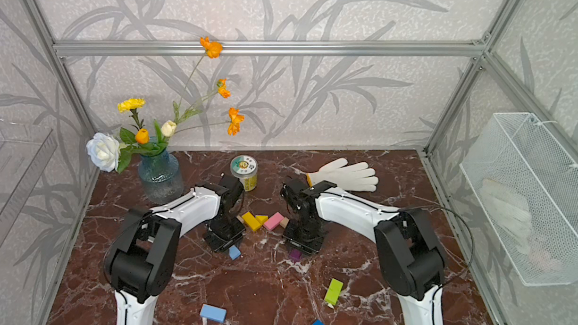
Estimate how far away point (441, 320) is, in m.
0.617
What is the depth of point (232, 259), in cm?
96.1
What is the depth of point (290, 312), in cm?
87.4
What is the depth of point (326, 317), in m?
0.868
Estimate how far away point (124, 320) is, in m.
0.590
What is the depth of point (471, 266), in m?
0.981
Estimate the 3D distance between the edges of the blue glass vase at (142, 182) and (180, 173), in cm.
11.2
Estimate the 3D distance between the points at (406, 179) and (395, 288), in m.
0.663
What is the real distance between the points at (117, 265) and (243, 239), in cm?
39.5
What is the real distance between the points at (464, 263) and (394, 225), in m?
0.530
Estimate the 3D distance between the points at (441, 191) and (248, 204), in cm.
64.9
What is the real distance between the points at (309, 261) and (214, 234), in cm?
30.5
